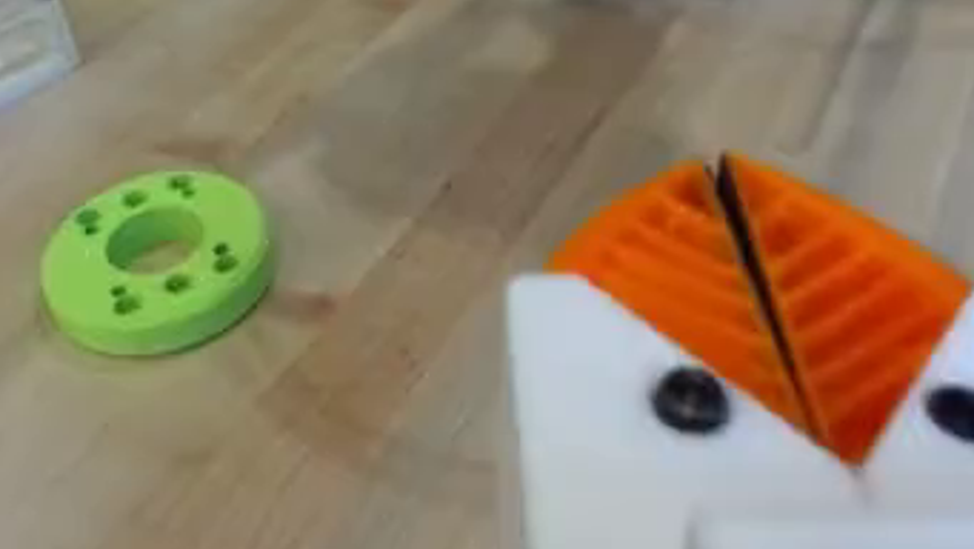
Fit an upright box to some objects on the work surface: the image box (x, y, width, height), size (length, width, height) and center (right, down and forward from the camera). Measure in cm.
1. green plastic ring: [40, 172, 234, 183], [8.7, 8.0, 2.1], [-12.5, -0.2, 40.5] cm

